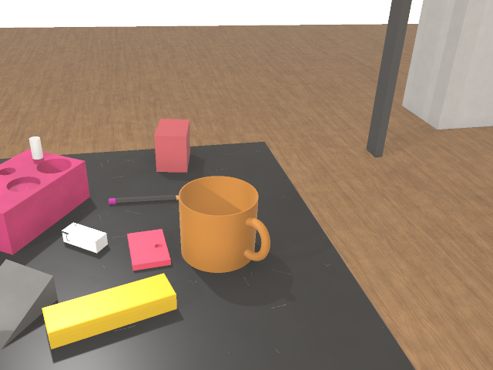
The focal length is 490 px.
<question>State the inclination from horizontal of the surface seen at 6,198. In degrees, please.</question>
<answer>0</answer>
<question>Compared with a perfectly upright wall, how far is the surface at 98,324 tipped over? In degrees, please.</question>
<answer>0</answer>
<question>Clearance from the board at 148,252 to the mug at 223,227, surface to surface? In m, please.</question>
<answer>0.016</answer>
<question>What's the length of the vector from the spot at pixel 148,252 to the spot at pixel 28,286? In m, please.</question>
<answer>0.137</answer>
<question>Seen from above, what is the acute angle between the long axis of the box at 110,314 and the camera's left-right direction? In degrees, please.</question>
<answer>28</answer>
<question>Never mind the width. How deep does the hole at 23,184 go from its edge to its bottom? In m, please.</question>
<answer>0.007</answer>
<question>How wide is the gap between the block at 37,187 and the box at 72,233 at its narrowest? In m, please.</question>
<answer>0.038</answer>
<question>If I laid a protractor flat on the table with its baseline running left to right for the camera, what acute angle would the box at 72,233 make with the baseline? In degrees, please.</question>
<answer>24</answer>
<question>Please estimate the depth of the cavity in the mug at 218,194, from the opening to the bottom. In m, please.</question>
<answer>0.076</answer>
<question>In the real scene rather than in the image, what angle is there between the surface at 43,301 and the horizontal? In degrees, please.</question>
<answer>90</answer>
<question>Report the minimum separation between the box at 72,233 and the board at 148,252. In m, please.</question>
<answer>0.025</answer>
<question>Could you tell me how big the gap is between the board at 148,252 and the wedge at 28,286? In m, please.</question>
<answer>0.086</answer>
